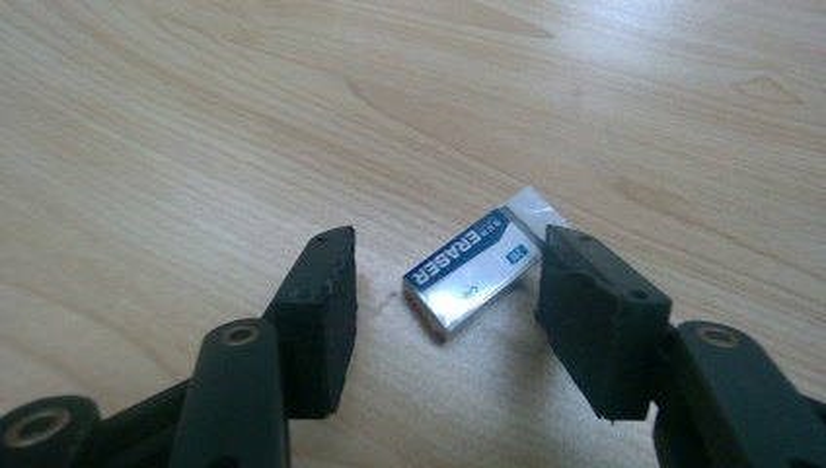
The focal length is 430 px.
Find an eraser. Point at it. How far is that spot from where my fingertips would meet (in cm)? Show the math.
Where the fingertips would meet: at (445, 258), depth ≈ 11.2 cm
Eraser: at (476, 268), depth ≈ 10.3 cm
Forward = object depth - fingertip depth = 10.3 - 11.2 = -0.9 cm
Right of the fingertips ≈ 0.7 cm
Down from the fingertips ≈ 0.2 cm
Distance = √(forward² + right² + down²) = √((-0.9)² + 0.7² + 0.2²) = 1.2 cm
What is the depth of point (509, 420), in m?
0.099
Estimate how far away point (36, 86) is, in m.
0.141
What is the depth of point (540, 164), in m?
0.129
